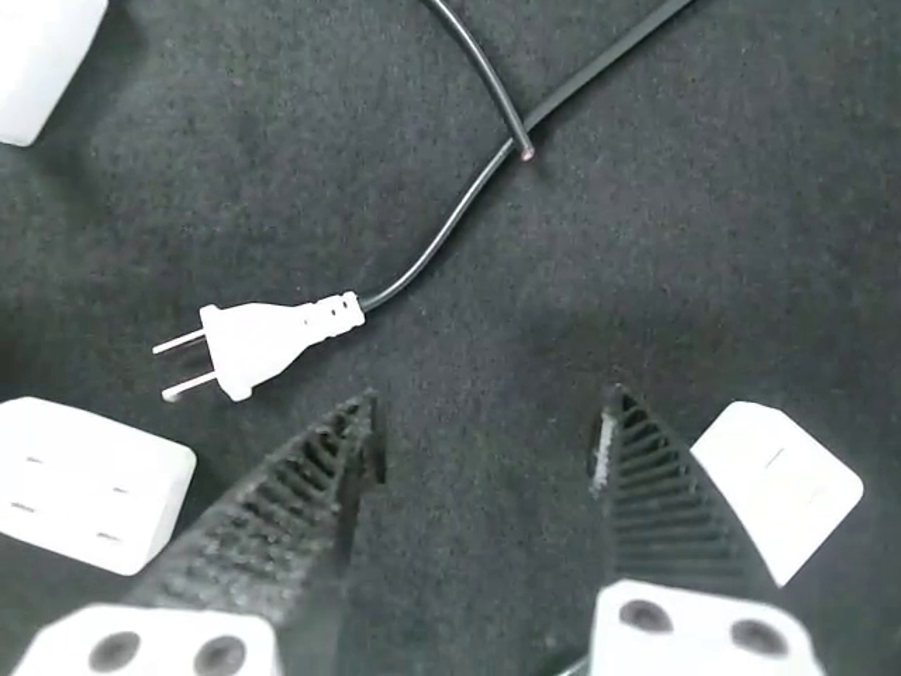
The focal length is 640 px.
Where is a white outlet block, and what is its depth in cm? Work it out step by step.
Location: (92, 486)
Edges: (57, 553), (103, 418)
Apparent span = sqrt((103 - 57)^2 + (553 - 418)^2) = 143 px
Real span ≈ 3.4 cm
Distance from the camera = focal length * real span / apparent span = 640 * 3.4 / 143 = 15.2 cm
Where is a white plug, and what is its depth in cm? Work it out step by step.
Location: (255, 338)
Edges: (255, 302), (263, 381)
Apparent span = sqrt((263 - 255)^2 + (381 - 302)^2) = 79 px
Real span ≈ 2.0 cm
Distance from the camera = focal length * real span / apparent span = 640 * 2.0 / 79 = 16.2 cm
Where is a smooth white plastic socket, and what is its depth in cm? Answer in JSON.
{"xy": [45, 34], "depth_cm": 15.8}
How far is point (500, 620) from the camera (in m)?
0.161
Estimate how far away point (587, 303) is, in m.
0.160
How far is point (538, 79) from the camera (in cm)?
16.2
